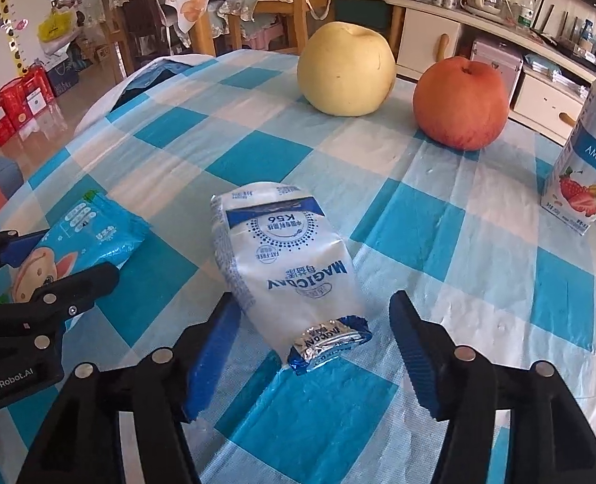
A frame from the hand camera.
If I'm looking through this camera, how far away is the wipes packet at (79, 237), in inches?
5.3 inches
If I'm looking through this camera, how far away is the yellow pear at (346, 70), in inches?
6.9 inches
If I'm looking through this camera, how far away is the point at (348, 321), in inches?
4.0 inches
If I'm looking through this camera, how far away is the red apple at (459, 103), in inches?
6.2 inches
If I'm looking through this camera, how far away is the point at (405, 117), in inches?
8.7 inches
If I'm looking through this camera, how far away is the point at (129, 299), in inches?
5.3 inches
